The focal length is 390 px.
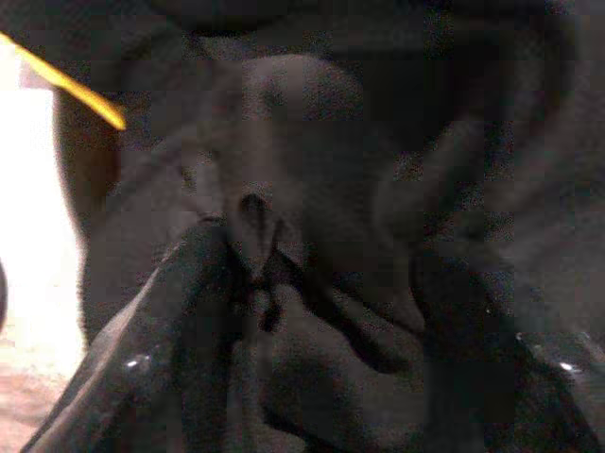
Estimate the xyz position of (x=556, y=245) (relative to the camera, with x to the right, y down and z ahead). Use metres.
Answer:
(0.061, 0.005, 0.093)

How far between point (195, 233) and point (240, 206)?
13mm

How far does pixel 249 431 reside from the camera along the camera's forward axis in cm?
9.2

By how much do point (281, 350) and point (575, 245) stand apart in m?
0.076

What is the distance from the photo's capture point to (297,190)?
9.6 centimetres

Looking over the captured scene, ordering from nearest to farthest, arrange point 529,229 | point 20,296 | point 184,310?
1. point 184,310
2. point 529,229
3. point 20,296

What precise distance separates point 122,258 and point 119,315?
1.99 inches

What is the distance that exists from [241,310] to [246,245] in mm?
16

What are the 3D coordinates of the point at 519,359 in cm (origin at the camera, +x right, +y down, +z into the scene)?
(3.3, 2.1, 6.0)

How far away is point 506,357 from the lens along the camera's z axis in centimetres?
6.4

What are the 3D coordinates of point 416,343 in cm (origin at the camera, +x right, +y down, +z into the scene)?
(2.6, 2.8, 9.1)

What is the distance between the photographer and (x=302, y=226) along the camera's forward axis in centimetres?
9.8

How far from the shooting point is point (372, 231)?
100mm

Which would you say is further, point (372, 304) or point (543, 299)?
point (372, 304)

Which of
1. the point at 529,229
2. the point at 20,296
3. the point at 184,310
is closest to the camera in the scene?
the point at 184,310

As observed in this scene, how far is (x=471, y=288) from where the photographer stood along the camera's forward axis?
0.242 feet

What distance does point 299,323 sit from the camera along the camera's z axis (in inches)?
3.85

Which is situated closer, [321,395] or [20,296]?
[321,395]

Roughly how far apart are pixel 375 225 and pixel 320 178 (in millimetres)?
19

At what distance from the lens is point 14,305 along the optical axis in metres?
0.617

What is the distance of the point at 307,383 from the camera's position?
9.4cm

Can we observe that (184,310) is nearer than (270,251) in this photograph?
Yes

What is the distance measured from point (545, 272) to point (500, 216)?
0.018 metres
